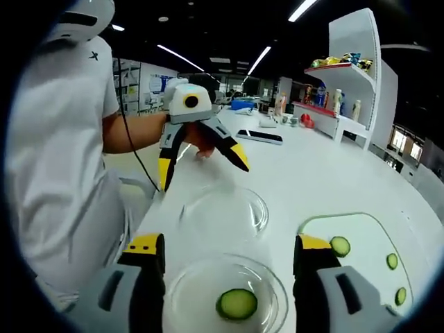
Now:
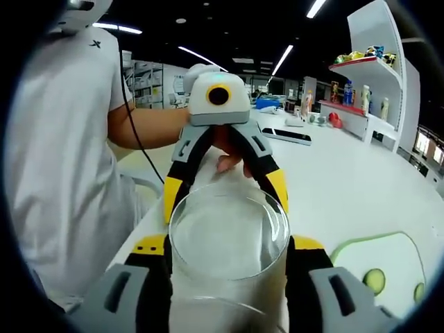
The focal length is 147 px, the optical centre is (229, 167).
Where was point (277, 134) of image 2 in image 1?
[251, 136]
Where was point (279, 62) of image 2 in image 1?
[256, 63]
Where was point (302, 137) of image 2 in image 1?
[275, 138]
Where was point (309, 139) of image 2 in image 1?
[280, 140]
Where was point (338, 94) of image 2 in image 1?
[313, 93]
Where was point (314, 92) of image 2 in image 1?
[289, 93]
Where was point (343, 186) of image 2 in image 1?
[308, 178]
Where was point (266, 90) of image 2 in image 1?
[240, 89]
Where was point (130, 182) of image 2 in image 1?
[119, 182]
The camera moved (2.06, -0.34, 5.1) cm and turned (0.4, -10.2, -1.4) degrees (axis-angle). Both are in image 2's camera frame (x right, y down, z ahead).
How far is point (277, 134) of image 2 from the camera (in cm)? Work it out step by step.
In image 1: (251, 136)
Lens distortion: small
Without the rotation = (251, 136) rotated by (-0.4, 10.2, 1.4) degrees = (280, 137)
Parallax in x = 280 − 277 = 3 px, too small to triangulate
Depth ≈ 41.0 cm
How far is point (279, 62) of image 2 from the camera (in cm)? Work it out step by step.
In image 1: (256, 63)
Lens distortion: too large to triangulate
Depth ≈ 434.5 cm
